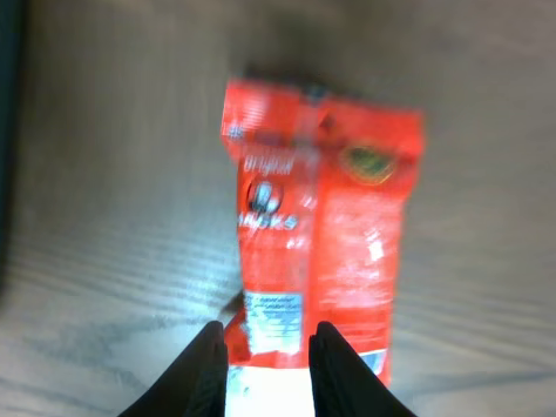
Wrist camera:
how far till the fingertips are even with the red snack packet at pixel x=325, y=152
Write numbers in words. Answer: Five inches.
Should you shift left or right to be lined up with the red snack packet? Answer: Right.
